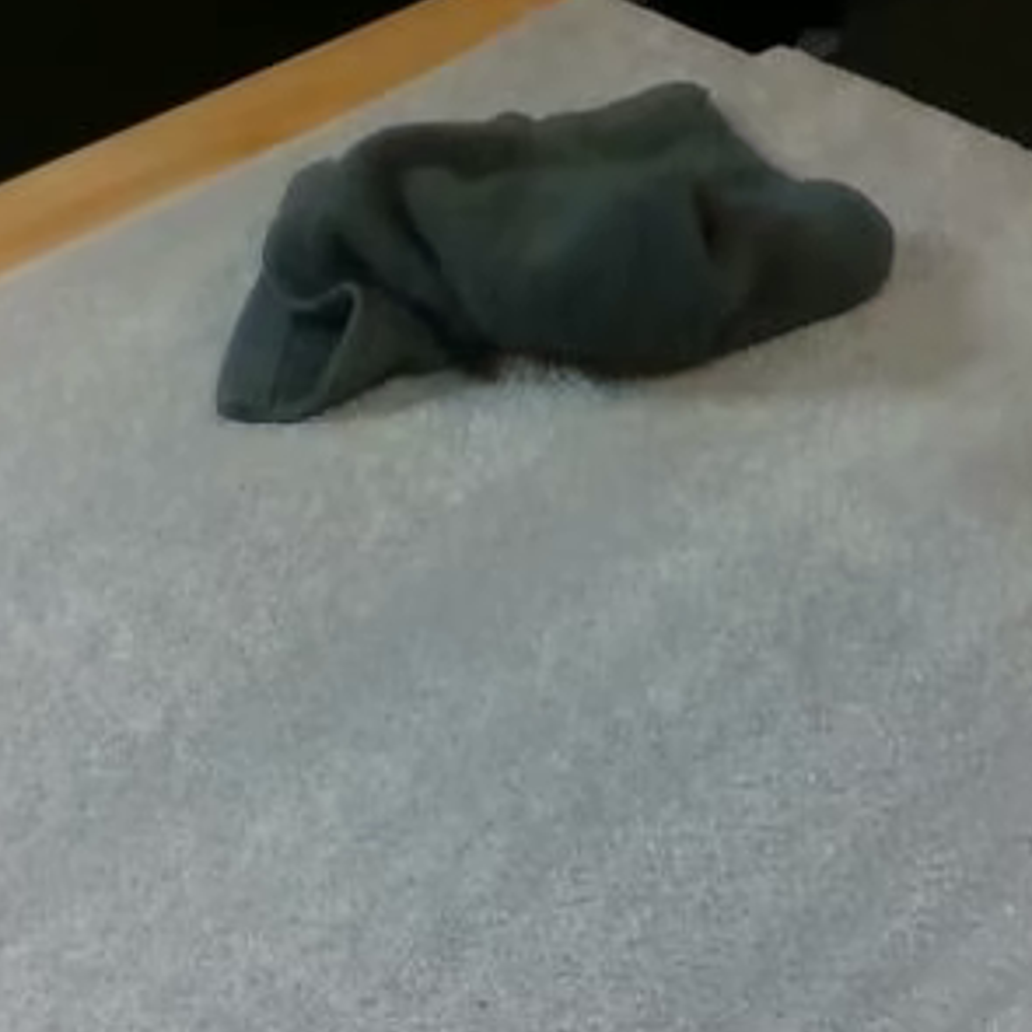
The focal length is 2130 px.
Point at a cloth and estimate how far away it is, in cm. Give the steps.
Location: (620, 243)
Opposite edges: (250, 295), (861, 196)
Apparent span = √((861 − 250)² + (295 − 196)²) = 619 px
True span ≈ 20.1 cm
Depth = focal length × true span / apparent span = 2130 × 20.1 / 619 = 69.2 cm
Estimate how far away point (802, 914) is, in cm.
51.5
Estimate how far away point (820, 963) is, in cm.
50.4
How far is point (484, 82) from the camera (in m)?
0.803
